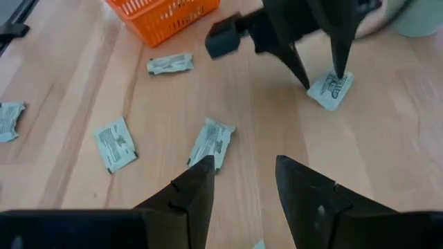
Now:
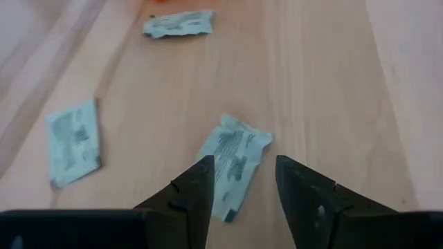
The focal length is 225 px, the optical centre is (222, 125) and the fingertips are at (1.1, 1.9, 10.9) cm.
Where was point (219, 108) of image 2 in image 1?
[203, 115]
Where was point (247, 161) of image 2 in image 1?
[223, 142]
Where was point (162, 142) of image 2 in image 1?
[172, 139]
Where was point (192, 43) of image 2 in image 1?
[181, 77]
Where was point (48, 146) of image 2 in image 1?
[99, 149]
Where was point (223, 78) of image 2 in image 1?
[203, 97]
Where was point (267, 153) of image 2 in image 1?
[233, 137]
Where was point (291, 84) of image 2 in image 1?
[243, 98]
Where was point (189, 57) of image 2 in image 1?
[180, 86]
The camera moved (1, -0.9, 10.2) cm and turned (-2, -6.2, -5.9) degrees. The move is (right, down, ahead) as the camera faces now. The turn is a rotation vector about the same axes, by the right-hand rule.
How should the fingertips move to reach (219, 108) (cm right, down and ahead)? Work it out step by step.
Same point in image 1: (203, 115)
Lens distortion: small, but the point shifts too little to triangulate reliably
Depth ~ 14.2 cm
Right of the camera = (x - centre x) * depth / focal length = (219 - 222) * 14.2 / 225 = -0.2 cm
Down from the camera = (y - centre y) * depth / focal length = (108 - 125) * 14.2 / 225 = -1.1 cm
From the fingertips = (right, down, depth) - fingertips = (-0.2, -1.1, 14.2) - (1.1, 1.9, 10.9) = (-1.3, -3.0, 3.3) cm
Between the fingers? no
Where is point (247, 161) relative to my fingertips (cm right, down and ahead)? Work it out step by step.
Same point in image 1: (223, 142)
Lens distortion: small
With the camera's turn undone = (223, 142) rotated by (2, 6.2, 5.9) degrees = (246, 135)
Parallax in y = 135 - 161 = -26 px
Pixels from centre = 135 - 125 = 10 px
Depth = (focal length * move down - pixels from centre * move ahead) / parallax = (225 * (-0.9) - 10 * 10.2) / (-26) = (-202.5 - 102) / (-26) = -304.5 / (-26) = 11.7 cm
Right of the camera = (x - centre x) * depth / focal length = (247 - 222) * 11.7 / 225 = 1.3 cm
Down from the camera = (y - centre y) * depth / focal length = (161 - 125) * 11.7 / 225 = 1.9 cm
From the fingertips = (right, down, depth) - fingertips = (1.3, 1.9, 11.7) - (1.1, 1.9, 10.9) = (0.2, 0.0, 0.8) cm
Between the fingers? maybe
